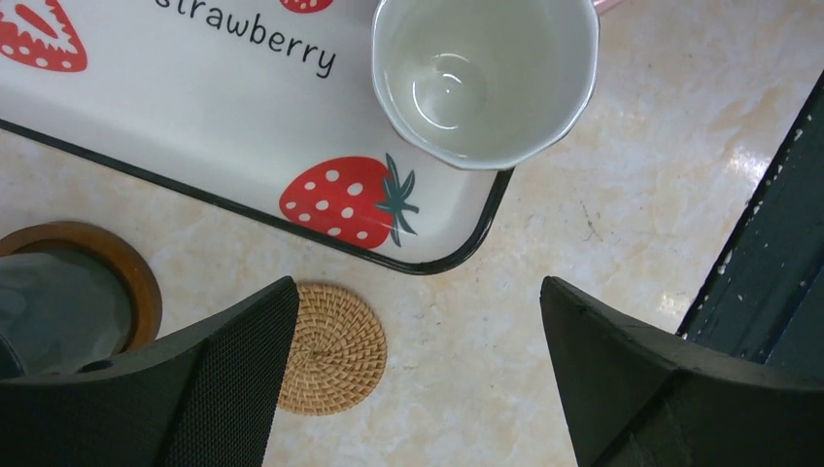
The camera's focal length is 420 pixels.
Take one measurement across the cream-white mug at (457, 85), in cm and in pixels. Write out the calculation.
True size ~ 8.0 cm
Edges: (374, 85), (594, 85)
Size in the image = 594 - 374 = 220 px
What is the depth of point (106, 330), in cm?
24.1
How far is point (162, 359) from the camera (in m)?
0.08
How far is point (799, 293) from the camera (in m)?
0.29
